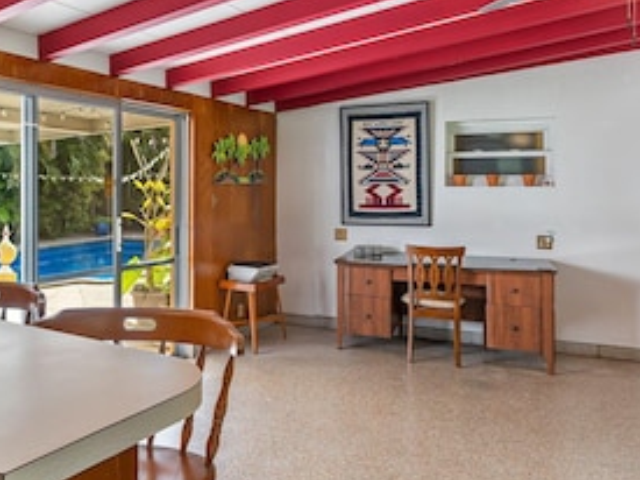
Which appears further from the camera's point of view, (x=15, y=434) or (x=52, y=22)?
(x=52, y=22)

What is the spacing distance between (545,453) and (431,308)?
1.92 m

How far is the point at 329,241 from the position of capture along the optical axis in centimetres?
661

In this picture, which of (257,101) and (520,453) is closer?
(520,453)

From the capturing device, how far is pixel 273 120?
6.70 meters

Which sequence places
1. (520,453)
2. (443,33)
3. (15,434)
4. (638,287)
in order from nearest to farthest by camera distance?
(15,434) → (520,453) → (443,33) → (638,287)

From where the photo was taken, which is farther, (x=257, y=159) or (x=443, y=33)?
(x=257, y=159)

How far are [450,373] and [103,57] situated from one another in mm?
3616

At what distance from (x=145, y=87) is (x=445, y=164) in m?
2.96

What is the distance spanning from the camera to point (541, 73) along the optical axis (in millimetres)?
5846

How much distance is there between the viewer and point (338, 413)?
3972mm

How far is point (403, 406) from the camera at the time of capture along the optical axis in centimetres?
419

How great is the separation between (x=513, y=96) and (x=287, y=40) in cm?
232

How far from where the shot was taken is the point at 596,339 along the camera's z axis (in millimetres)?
5802

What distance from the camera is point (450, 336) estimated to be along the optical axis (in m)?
6.24

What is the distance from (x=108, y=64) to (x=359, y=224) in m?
3.05

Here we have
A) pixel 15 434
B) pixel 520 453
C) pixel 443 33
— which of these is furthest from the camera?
pixel 443 33

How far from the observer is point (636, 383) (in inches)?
198

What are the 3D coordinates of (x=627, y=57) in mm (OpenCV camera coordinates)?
(2498, -1560, 5641)

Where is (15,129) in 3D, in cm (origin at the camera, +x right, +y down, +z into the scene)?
(-210, -76, 387)

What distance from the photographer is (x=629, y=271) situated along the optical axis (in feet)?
18.8

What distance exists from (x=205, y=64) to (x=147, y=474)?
411cm

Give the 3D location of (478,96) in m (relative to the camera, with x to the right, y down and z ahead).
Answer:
(1.40, -1.35, 6.01)
